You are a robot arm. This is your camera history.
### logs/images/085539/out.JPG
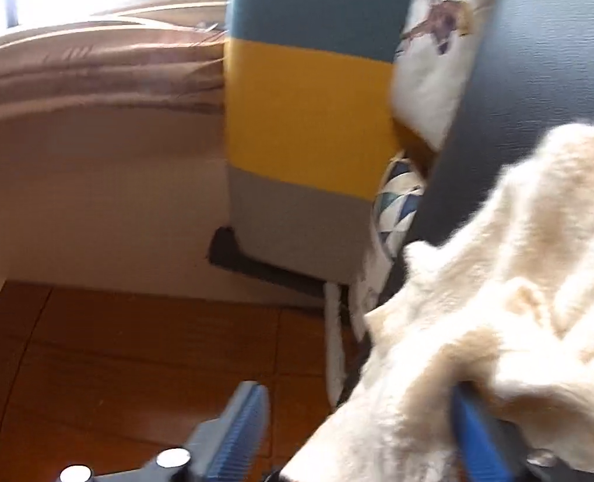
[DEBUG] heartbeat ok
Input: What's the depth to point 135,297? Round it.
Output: 1.8 metres
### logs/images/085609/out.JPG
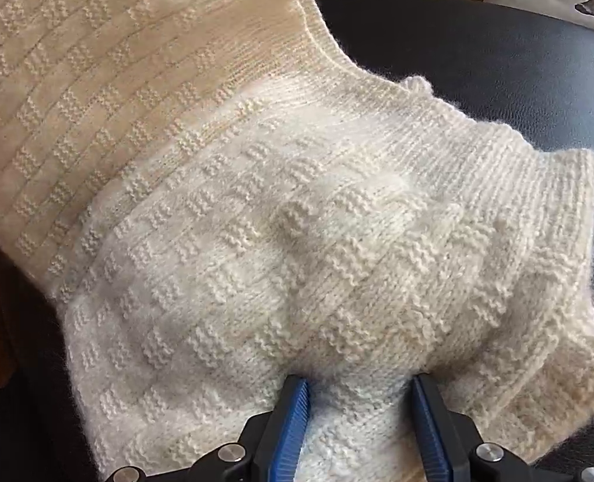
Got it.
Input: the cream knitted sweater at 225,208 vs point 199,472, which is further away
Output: the cream knitted sweater at 225,208
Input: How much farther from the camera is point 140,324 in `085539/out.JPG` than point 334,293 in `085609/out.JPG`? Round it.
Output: 1.5 metres
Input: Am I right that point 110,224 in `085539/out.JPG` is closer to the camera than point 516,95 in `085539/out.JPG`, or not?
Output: no
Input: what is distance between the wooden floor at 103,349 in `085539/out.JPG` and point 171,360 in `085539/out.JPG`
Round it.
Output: 0.4 metres
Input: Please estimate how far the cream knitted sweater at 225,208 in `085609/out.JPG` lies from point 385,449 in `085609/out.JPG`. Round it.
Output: 0.1 metres
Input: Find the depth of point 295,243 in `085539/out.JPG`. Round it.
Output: 1.1 metres
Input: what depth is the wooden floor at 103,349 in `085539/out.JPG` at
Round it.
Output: 1.5 metres
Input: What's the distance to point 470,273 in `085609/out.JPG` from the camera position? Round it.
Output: 0.1 metres
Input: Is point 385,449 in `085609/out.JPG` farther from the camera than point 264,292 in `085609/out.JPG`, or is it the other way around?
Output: point 264,292 in `085609/out.JPG`
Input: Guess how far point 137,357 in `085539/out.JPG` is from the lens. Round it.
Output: 1.5 metres
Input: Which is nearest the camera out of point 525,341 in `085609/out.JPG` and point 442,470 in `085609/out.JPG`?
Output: point 442,470 in `085609/out.JPG`
